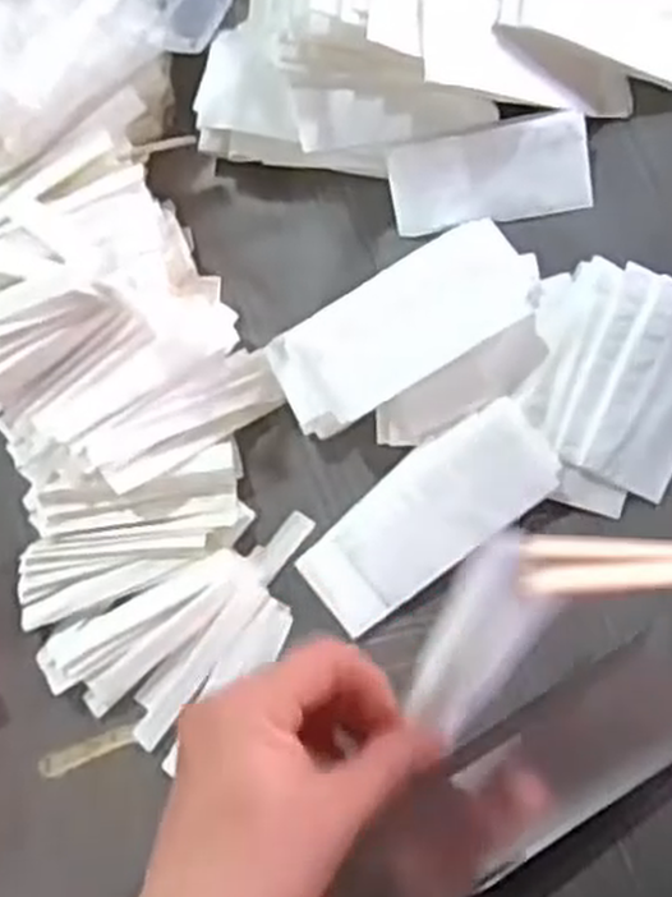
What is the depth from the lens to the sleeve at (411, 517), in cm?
46.6
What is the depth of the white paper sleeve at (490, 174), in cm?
48.4
